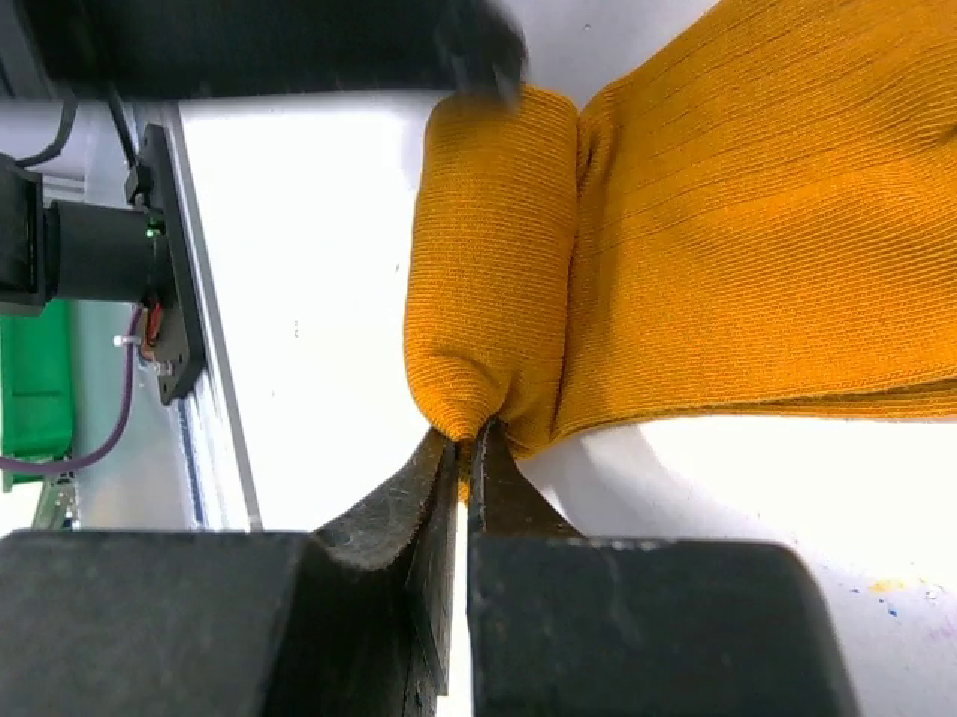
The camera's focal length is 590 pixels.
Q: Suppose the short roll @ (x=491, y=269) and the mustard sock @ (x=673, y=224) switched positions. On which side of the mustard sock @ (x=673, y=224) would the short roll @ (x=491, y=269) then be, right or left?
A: right
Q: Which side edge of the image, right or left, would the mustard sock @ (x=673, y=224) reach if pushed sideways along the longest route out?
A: left
